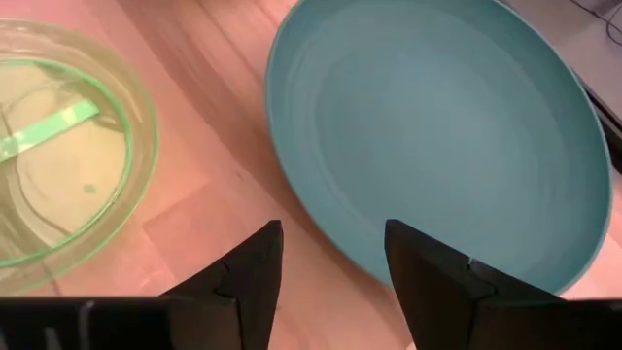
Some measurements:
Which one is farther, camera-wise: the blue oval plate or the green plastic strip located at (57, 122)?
the blue oval plate
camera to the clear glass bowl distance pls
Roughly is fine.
17 centimeters
